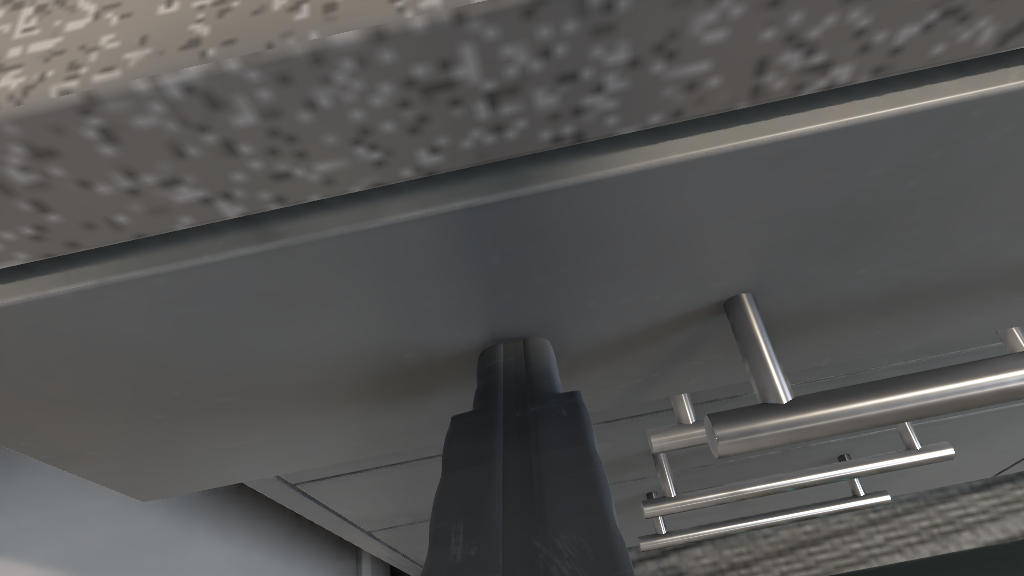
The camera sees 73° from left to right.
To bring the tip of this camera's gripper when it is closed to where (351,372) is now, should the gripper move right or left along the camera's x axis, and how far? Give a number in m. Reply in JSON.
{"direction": "left", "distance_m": 0.050}

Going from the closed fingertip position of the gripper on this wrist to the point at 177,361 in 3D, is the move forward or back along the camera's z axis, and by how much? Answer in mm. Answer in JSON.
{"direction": "back", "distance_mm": 23}

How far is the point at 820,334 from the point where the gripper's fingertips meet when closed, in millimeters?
106

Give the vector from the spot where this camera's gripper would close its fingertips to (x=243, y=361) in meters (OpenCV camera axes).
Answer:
(-0.076, -0.007, -0.018)

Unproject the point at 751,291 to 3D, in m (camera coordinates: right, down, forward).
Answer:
(0.069, 0.001, 0.201)

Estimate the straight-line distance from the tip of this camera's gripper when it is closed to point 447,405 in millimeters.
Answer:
41

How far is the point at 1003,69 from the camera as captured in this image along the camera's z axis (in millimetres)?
145

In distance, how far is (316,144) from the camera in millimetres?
132

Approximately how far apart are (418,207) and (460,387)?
92 millimetres

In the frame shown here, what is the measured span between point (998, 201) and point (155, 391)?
0.762 ft

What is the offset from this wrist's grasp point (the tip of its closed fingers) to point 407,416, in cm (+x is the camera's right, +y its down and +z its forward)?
(-3.9, 1.7, 3.3)

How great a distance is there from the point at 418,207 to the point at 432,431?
129mm

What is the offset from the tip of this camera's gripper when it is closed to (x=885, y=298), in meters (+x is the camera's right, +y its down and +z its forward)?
(0.115, -0.024, 0.012)

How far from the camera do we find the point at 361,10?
0.114m

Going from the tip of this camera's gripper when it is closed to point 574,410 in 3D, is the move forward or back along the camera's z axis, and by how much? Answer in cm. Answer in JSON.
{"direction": "back", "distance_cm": 5.8}

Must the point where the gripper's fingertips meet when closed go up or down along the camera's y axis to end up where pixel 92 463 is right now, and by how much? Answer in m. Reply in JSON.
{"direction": "down", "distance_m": 0.031}

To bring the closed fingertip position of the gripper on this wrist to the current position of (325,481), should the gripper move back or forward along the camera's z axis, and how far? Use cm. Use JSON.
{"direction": "forward", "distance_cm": 21.6}

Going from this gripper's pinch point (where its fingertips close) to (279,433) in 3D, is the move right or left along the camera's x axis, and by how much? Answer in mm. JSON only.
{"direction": "left", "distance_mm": 81}

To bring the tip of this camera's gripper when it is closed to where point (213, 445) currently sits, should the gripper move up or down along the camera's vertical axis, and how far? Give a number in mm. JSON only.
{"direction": "down", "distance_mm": 26}

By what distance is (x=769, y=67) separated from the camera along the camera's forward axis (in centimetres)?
13.3
